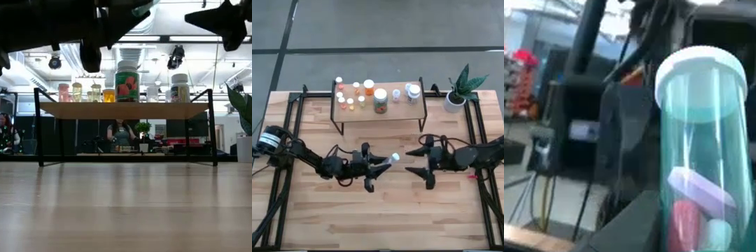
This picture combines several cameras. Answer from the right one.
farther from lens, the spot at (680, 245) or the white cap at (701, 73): white cap at (701, 73)
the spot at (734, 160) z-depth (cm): 10.3
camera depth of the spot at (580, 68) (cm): 94.4
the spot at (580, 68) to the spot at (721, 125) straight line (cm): 85.4
